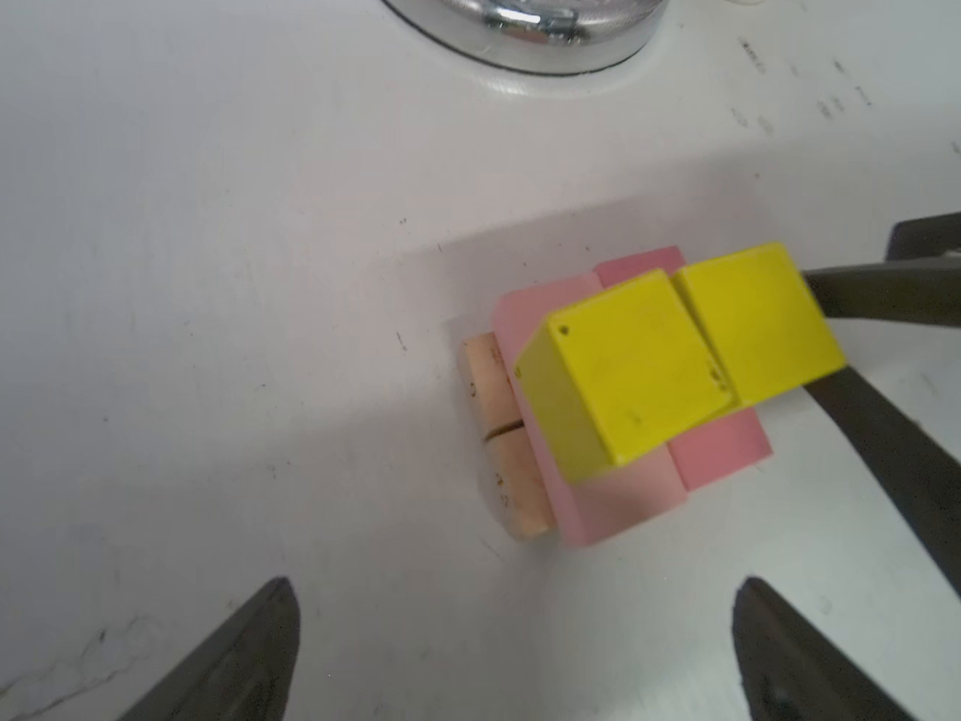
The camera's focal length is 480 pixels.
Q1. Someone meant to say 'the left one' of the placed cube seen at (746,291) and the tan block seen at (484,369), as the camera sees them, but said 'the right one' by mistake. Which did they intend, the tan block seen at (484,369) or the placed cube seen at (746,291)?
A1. the tan block

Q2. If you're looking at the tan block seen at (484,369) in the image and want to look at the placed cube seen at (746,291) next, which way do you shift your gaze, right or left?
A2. right

